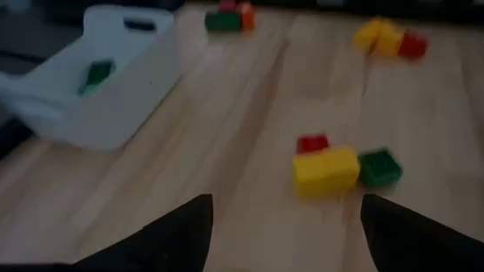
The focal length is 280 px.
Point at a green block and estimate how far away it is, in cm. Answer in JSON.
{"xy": [381, 170], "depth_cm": 27.2}
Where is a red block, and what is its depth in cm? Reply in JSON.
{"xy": [311, 143], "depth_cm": 30.2}
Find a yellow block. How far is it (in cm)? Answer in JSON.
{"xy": [325, 169], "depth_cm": 26.6}
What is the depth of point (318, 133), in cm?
34.1
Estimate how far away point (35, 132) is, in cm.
33.2
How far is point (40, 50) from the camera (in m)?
2.264
